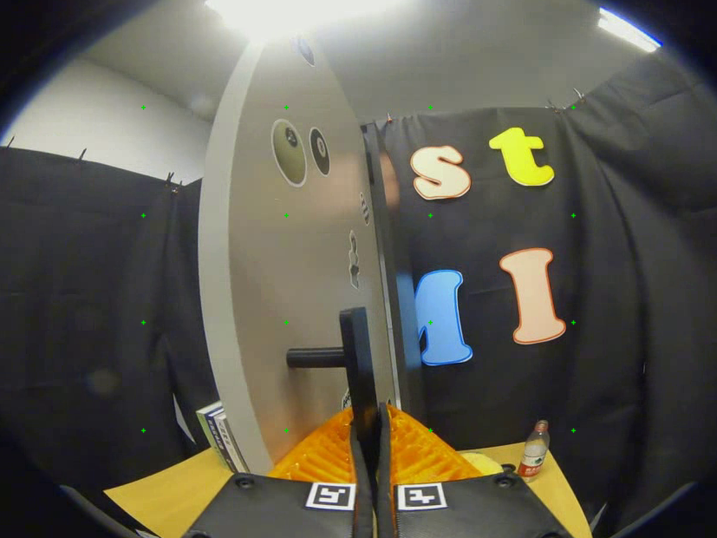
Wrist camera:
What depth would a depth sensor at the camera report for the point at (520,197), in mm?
785 millimetres
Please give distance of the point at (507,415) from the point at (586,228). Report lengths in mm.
752 millimetres
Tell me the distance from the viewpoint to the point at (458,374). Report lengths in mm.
796 millimetres
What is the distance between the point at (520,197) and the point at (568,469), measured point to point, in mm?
1194 millimetres
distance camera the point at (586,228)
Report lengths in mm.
692 millimetres
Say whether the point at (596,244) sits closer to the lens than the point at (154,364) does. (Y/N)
Y
